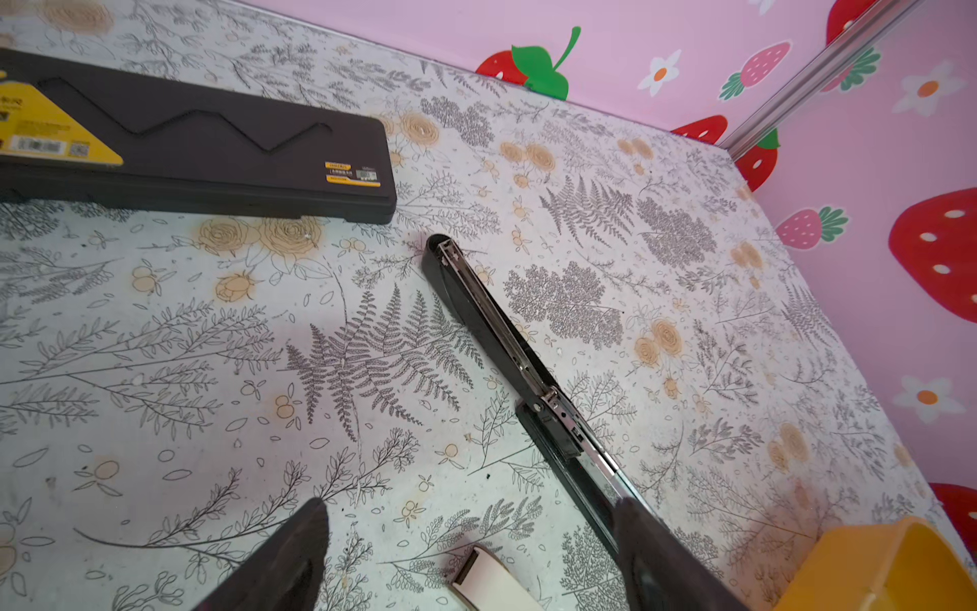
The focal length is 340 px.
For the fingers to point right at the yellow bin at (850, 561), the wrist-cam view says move down.
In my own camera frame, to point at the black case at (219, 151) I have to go up.
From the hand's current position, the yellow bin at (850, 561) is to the right.
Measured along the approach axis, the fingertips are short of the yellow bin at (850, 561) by 10.0 cm.
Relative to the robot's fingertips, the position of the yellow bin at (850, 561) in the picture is lower.
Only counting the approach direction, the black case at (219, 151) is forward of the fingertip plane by 19.3 cm.
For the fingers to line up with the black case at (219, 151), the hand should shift 16.8 cm to the left.
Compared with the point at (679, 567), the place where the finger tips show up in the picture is higher.
